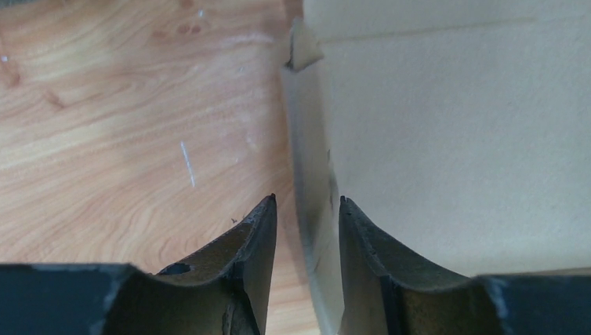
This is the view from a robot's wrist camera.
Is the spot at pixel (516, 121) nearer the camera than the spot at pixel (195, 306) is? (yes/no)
No.
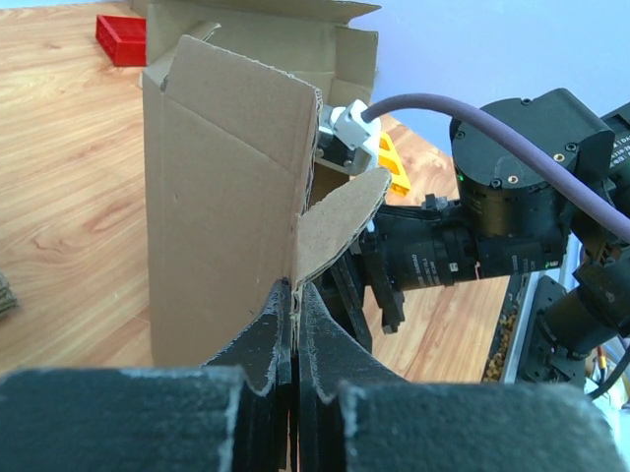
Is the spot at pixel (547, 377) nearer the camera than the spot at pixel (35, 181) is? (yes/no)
No.
